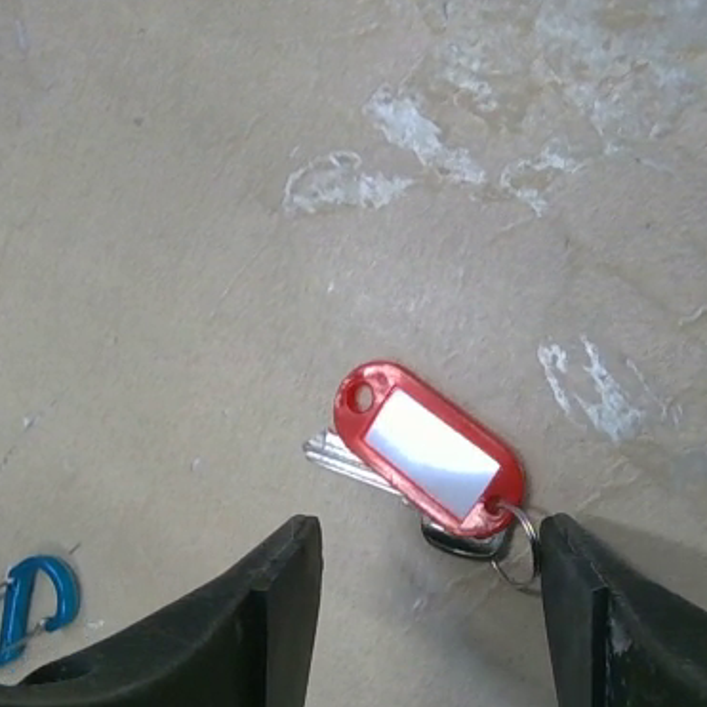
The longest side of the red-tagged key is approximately 4.9 cm.
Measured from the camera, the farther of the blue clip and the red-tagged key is the blue clip.
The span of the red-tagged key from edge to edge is 2.3 cm.
